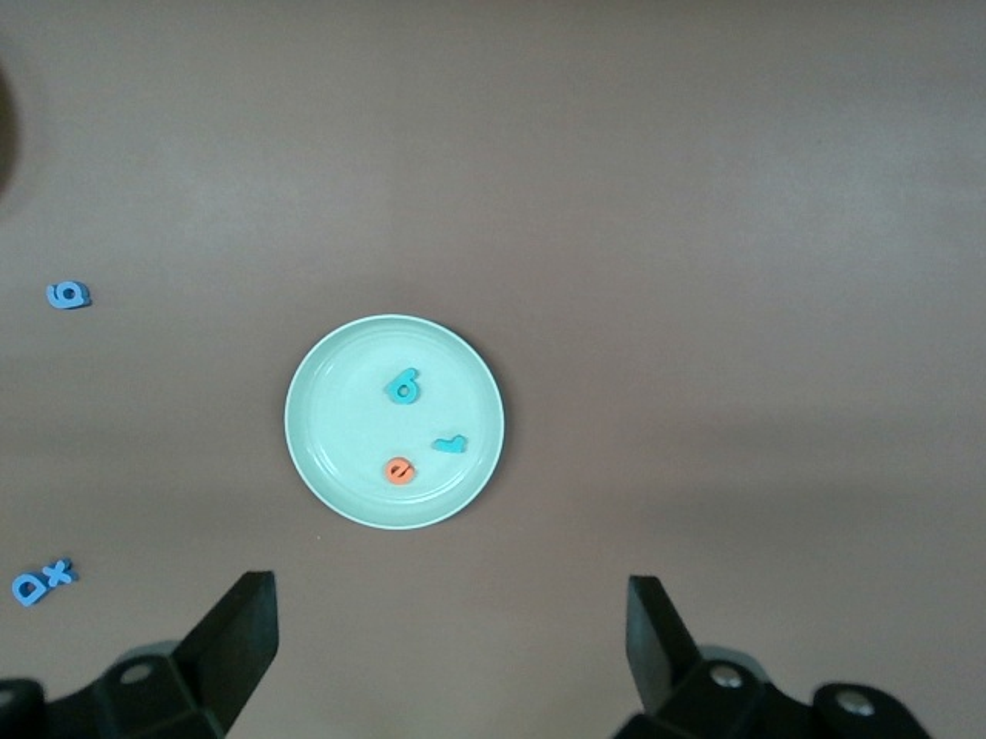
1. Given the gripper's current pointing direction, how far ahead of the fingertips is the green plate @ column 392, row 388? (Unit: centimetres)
Around 38.9 centimetres
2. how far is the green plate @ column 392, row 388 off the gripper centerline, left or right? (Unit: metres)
Left: 0.082 metres
